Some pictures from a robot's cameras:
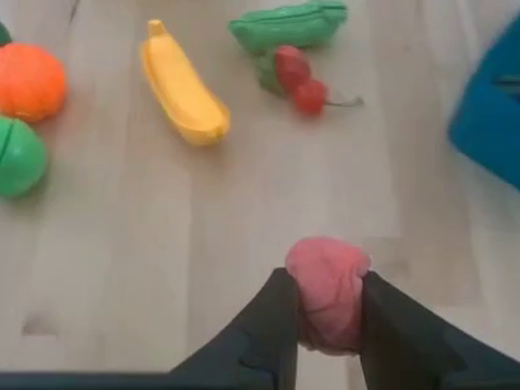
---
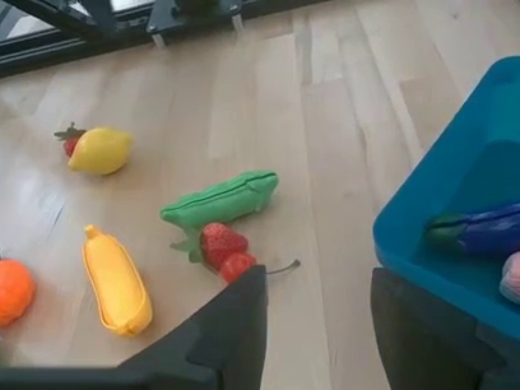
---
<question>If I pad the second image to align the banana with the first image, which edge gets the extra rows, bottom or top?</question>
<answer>bottom</answer>
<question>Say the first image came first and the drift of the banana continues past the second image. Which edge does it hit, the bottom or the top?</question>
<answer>the bottom</answer>
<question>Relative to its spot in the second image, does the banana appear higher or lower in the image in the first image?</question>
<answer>higher</answer>
